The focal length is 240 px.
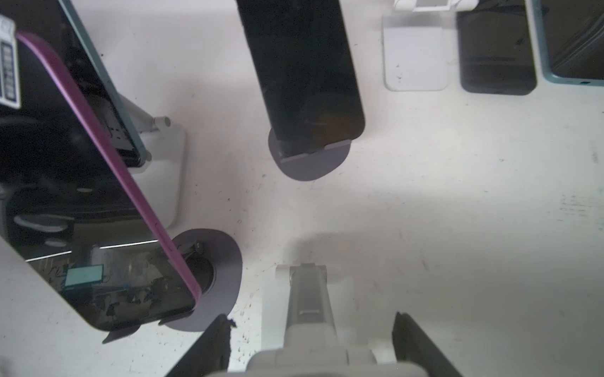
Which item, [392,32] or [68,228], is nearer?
[68,228]

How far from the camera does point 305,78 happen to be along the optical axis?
17.5cm

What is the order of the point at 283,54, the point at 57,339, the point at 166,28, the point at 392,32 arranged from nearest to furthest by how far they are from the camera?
the point at 283,54 → the point at 57,339 → the point at 392,32 → the point at 166,28

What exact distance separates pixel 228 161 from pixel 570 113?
348 mm

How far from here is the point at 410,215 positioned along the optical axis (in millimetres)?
214

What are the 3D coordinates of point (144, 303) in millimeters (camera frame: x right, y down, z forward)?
(-94, 64, 148)

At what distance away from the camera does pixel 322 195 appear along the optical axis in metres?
0.231

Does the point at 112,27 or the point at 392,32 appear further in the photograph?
the point at 112,27

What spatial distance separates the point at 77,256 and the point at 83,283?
0.019 meters

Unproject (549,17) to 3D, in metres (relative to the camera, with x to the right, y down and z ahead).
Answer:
(0.273, -0.178, 0.249)

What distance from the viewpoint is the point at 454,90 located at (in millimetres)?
246

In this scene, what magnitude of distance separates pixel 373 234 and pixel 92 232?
0.193 m

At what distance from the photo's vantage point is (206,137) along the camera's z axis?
269 millimetres

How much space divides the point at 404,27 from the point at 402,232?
228mm

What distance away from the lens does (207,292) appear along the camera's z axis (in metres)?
0.216

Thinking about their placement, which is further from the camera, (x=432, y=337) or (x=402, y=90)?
(x=402, y=90)

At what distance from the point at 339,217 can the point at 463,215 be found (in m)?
0.111

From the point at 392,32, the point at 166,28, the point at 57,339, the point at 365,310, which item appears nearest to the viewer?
the point at 365,310

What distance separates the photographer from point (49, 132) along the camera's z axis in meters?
0.106

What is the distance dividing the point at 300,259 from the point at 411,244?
99 millimetres

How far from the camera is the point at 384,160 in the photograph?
0.233 meters

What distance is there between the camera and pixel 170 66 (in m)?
0.310

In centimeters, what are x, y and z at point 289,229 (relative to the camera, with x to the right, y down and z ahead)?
(-1.0, 3.6, 22.5)
